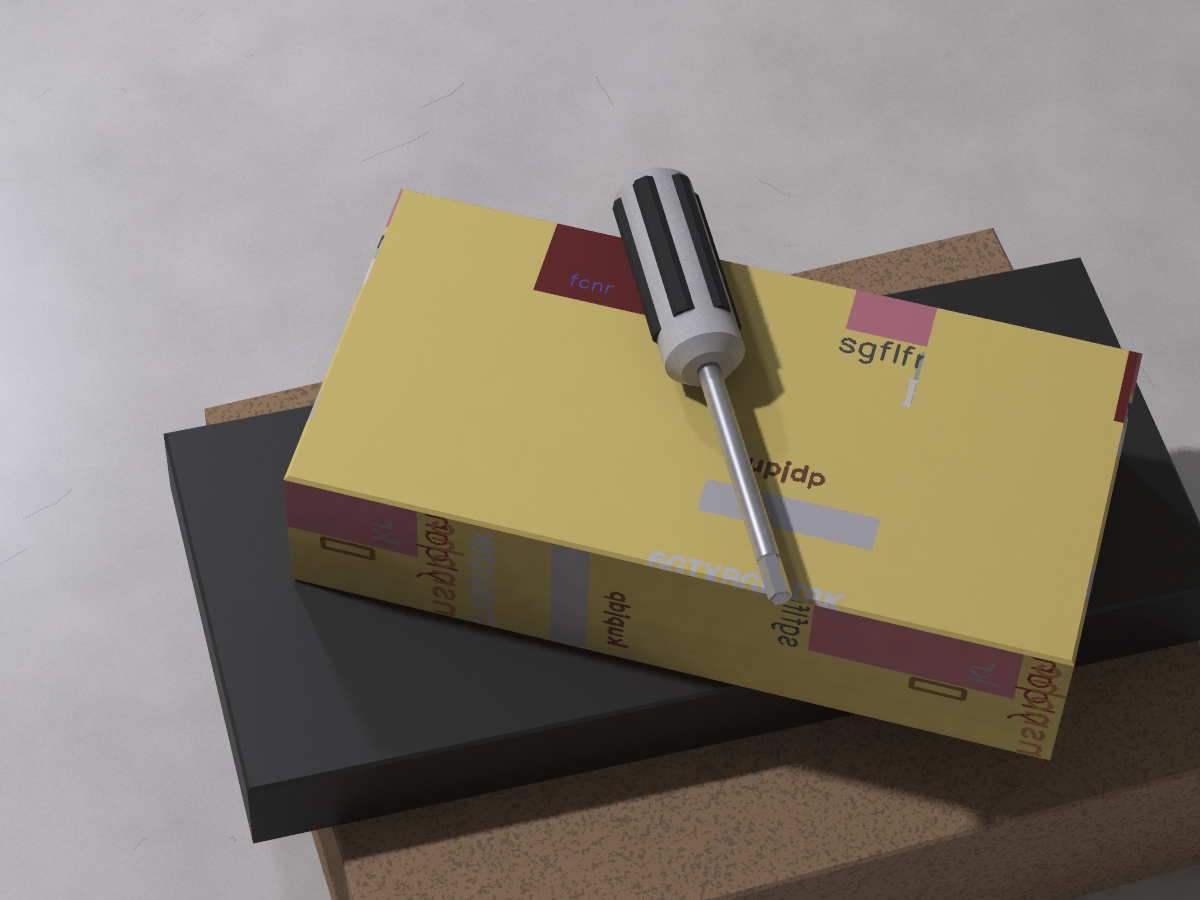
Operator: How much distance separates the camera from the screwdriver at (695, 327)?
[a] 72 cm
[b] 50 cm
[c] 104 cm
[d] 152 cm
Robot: a
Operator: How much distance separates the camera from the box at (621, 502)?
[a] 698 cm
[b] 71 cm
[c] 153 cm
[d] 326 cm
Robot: b
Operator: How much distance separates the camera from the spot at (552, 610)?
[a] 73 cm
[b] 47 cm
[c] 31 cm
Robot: a
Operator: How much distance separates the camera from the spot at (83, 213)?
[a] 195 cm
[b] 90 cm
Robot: b
